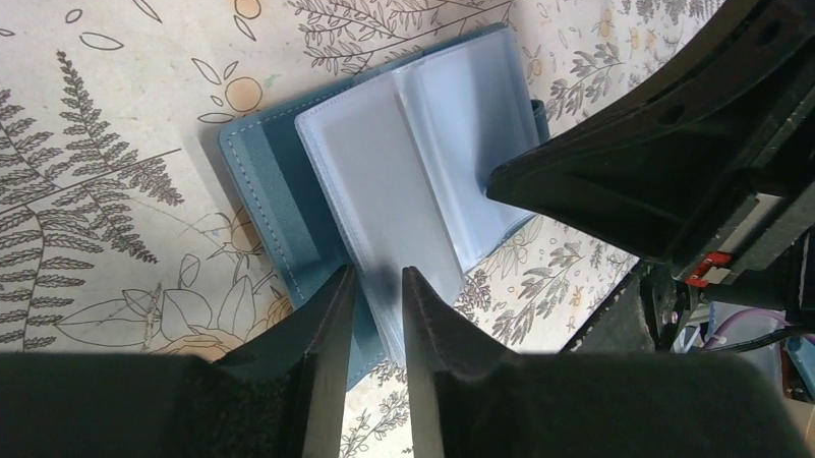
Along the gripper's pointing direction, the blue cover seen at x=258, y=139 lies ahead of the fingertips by 0.03 metres.
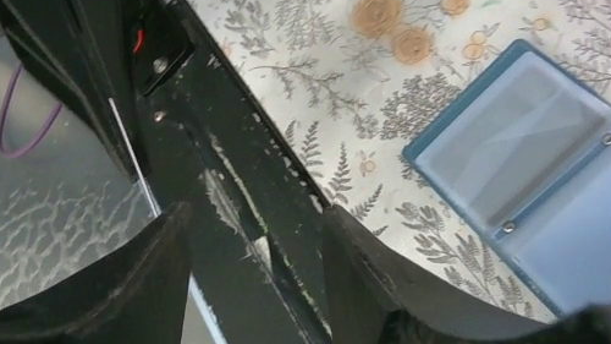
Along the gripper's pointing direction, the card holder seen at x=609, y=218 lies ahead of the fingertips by 0.06 metres.
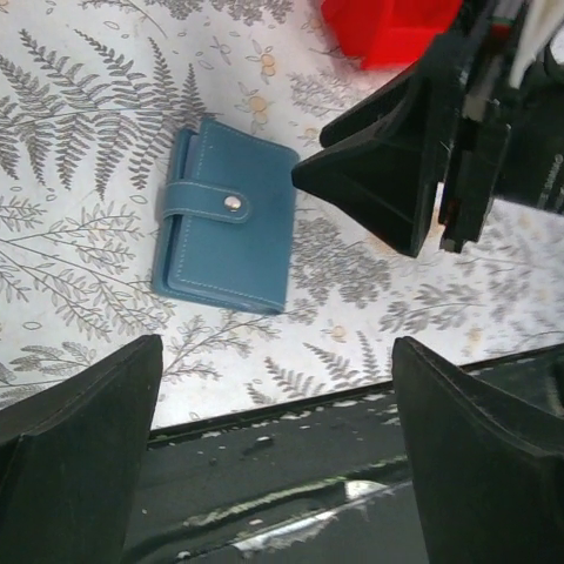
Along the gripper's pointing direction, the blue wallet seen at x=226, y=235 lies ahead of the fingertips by 0.12 metres.
